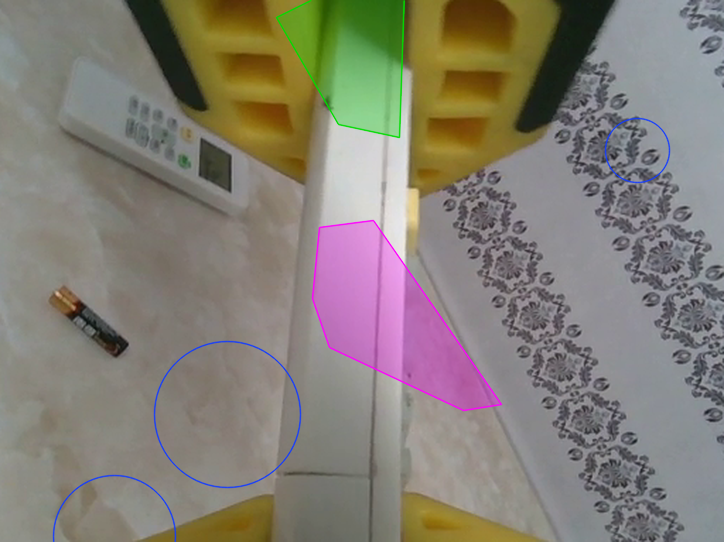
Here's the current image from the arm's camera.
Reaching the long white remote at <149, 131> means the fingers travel twelve centimetres to the left, two centimetres up and thirty centimetres forward.
